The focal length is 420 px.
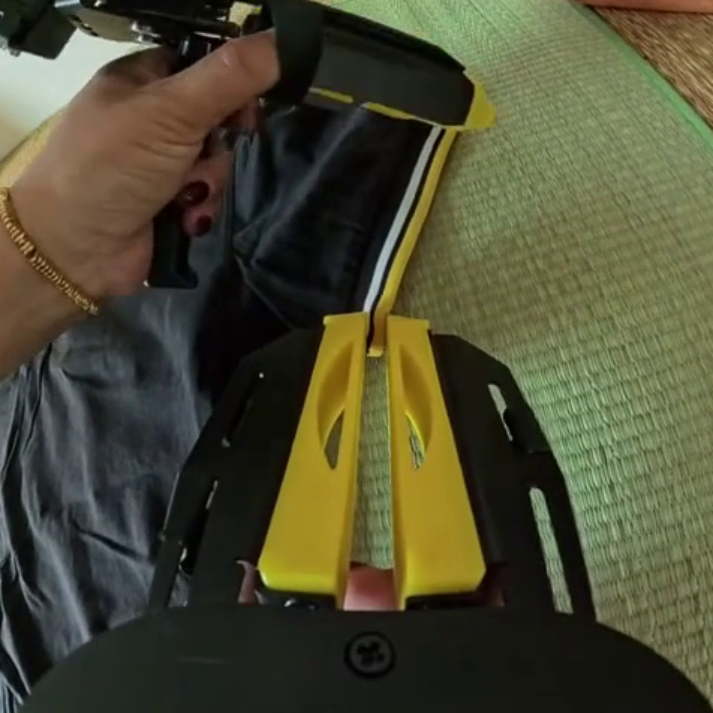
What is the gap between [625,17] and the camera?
0.284 metres

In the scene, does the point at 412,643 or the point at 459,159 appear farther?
the point at 459,159

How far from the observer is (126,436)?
325 millimetres

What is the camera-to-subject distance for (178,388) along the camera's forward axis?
12.44 inches

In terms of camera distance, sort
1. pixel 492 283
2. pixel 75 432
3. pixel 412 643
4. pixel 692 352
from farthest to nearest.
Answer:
pixel 75 432, pixel 492 283, pixel 692 352, pixel 412 643

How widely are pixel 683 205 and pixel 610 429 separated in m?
0.160

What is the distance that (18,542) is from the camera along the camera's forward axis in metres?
0.330

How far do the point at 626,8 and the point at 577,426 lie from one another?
428 millimetres

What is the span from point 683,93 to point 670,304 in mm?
205

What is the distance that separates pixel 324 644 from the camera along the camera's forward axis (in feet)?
0.161

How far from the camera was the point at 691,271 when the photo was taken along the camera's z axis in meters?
0.204

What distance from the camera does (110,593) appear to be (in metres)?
0.281

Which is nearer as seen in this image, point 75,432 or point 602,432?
point 602,432

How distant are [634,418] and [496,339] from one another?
9.2 cm

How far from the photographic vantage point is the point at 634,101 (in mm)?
253

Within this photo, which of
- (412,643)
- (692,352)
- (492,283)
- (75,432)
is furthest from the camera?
(75,432)

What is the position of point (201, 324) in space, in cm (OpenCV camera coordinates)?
(-12.3, -2.4, 31.9)

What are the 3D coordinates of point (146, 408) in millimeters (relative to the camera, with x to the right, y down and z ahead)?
(-176, 45, 326)

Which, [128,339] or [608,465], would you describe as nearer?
[608,465]

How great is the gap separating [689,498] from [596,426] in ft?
0.215

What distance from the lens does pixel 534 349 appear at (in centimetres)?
23.1

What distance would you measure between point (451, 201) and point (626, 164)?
5.24 inches

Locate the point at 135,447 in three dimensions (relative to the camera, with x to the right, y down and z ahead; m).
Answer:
(-0.182, 0.077, 0.317)
